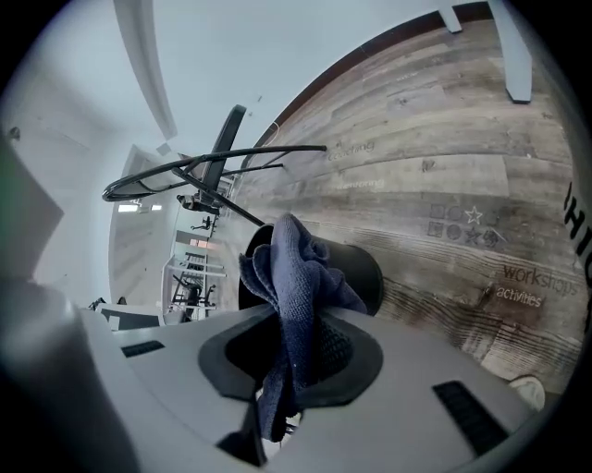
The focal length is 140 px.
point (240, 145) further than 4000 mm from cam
No
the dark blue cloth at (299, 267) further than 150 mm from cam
No
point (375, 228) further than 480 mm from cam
No
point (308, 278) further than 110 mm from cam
No
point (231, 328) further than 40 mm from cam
Yes
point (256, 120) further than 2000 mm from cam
No
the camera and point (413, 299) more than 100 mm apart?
Yes
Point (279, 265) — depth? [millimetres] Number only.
88
